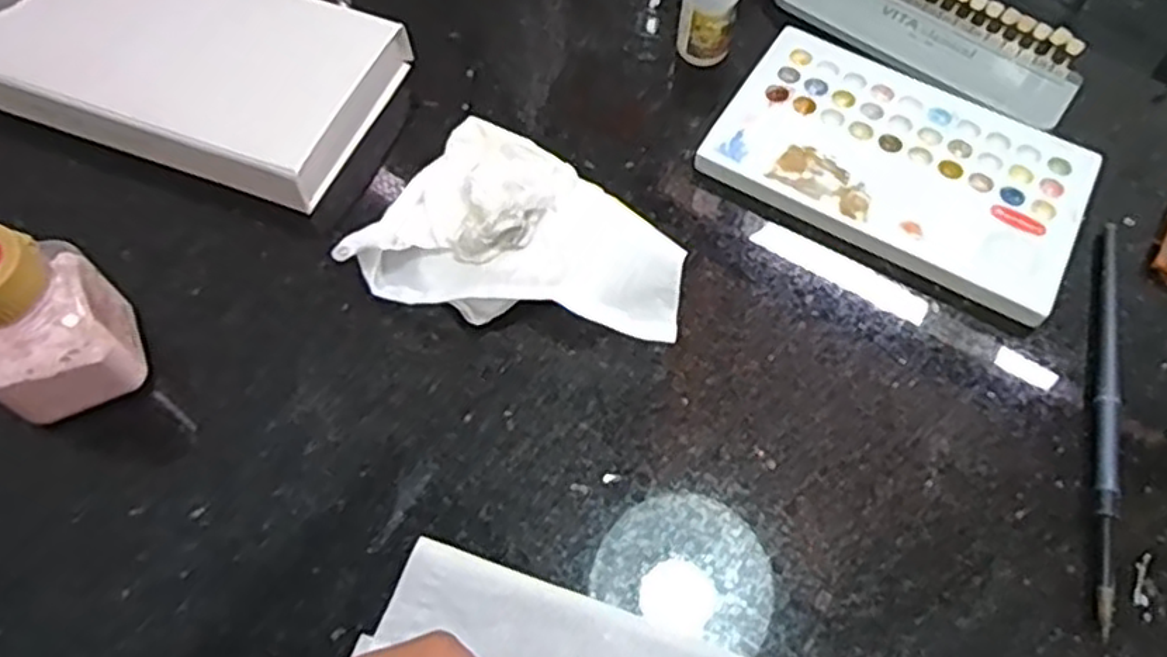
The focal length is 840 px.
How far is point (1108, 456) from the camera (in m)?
0.310
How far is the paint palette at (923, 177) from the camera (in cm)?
36.8
